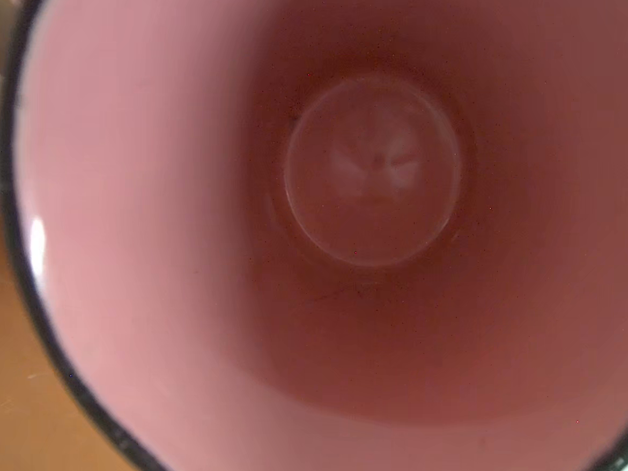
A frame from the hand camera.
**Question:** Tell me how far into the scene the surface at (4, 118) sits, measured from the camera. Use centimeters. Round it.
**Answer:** Approx. 5 cm

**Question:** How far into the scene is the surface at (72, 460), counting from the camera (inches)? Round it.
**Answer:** Approx. 10 in

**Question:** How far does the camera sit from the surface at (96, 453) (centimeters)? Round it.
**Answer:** Approx. 26 cm

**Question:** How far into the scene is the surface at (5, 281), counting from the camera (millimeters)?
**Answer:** Approx. 262 mm

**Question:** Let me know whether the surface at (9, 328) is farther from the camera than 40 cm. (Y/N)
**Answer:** N

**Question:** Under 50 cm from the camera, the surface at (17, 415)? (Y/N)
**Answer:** Y

